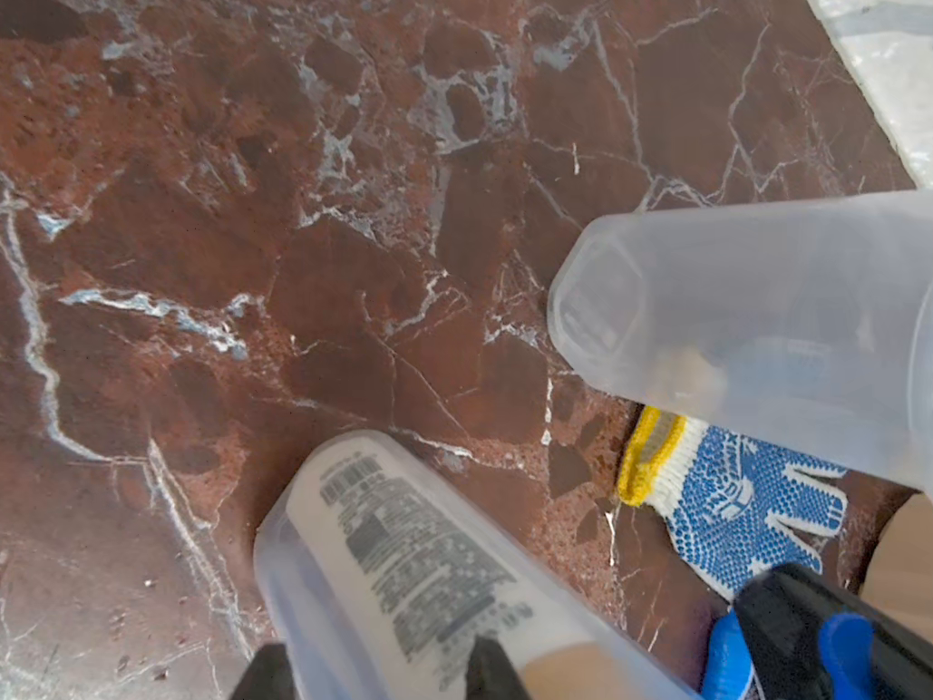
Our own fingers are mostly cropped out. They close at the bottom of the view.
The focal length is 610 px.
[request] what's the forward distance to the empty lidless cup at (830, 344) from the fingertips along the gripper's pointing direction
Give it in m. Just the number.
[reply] 0.080
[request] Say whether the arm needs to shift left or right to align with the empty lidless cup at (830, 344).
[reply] right
